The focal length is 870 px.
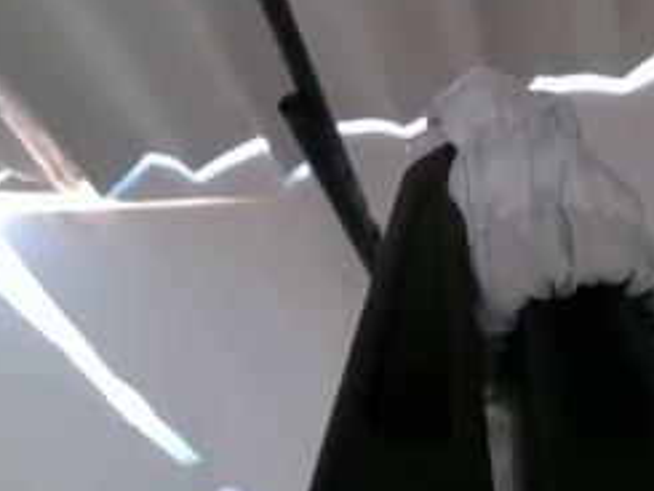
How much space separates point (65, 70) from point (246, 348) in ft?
1.92

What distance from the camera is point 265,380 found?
4.752ft

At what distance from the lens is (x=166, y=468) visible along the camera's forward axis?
141.6 centimetres

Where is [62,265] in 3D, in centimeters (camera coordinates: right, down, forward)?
(-49.8, 3.6, 170.3)

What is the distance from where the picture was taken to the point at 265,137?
64.04 inches

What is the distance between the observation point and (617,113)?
1.52 meters

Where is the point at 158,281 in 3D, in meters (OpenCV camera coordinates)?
(-0.301, 0.065, 1.620)

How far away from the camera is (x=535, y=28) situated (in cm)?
147.2

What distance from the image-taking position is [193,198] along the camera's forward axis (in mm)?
1699

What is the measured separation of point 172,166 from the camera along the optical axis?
5.746ft

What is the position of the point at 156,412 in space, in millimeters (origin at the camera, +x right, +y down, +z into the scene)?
(-276, 275, 1475)

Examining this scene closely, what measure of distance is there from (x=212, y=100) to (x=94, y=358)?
1.665ft

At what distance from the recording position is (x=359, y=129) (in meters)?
1.66

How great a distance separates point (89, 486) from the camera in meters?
1.44

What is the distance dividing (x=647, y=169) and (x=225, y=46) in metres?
0.75

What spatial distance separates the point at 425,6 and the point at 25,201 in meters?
0.93

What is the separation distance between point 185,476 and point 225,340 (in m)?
0.23

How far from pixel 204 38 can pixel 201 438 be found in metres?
0.66
